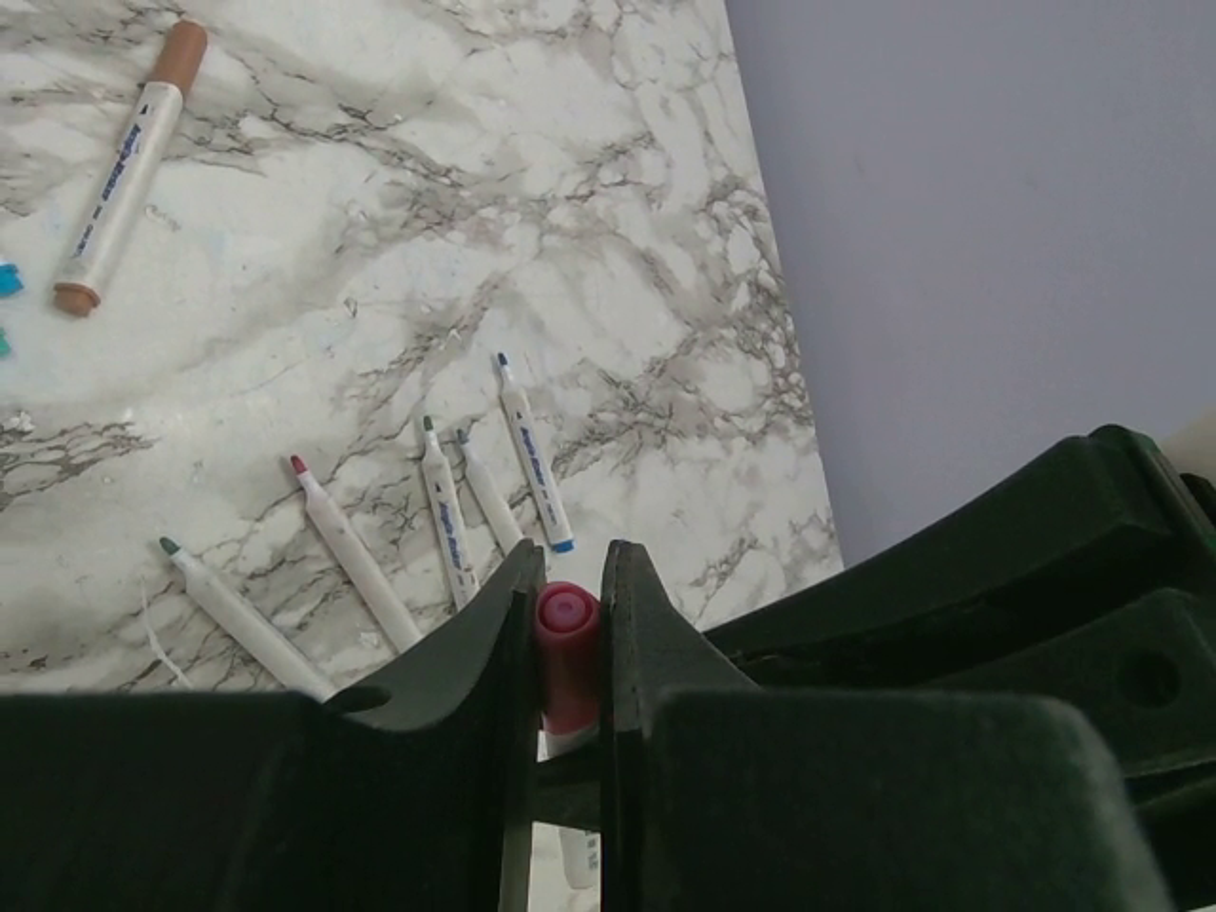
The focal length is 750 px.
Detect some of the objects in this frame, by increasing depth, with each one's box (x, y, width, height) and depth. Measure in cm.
brown marker: [55, 21, 152, 294]; 24.1 cm
white marker: [160, 538, 176, 161]; 26.1 cm
white marker: [291, 456, 131, 196]; 30.0 cm
white marker: [422, 416, 57, 192]; 34.6 cm
white marker: [458, 429, 64, 128]; 37.0 cm
white marker: [498, 353, 76, 200]; 40.2 cm

